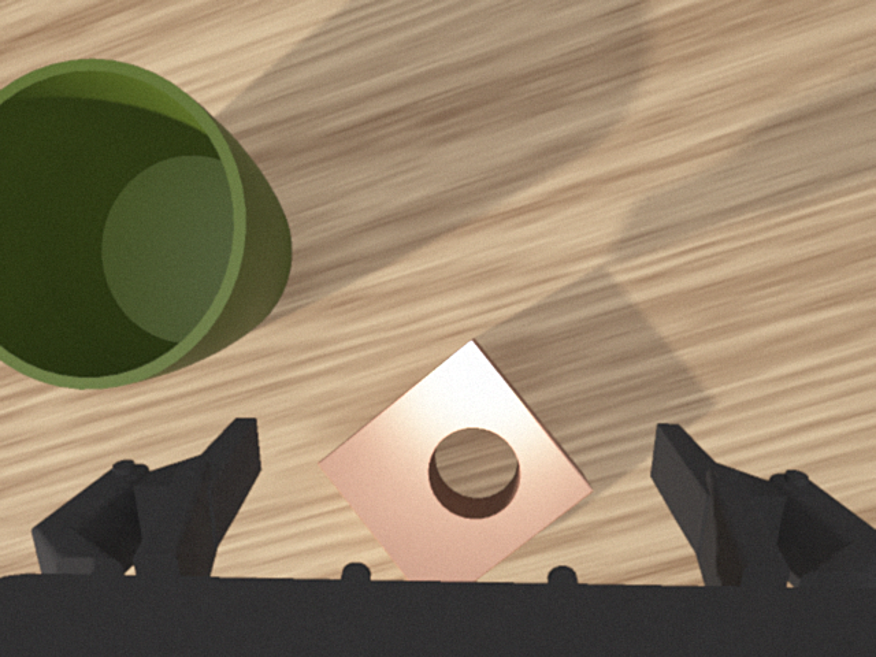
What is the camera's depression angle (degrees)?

85

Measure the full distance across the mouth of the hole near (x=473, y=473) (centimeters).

3

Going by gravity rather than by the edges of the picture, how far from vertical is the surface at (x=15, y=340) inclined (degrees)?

2

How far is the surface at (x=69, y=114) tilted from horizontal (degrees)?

85

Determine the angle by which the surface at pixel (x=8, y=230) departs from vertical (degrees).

6

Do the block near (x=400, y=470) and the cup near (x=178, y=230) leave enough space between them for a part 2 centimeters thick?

yes

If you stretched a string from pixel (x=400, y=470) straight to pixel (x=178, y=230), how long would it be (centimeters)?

12

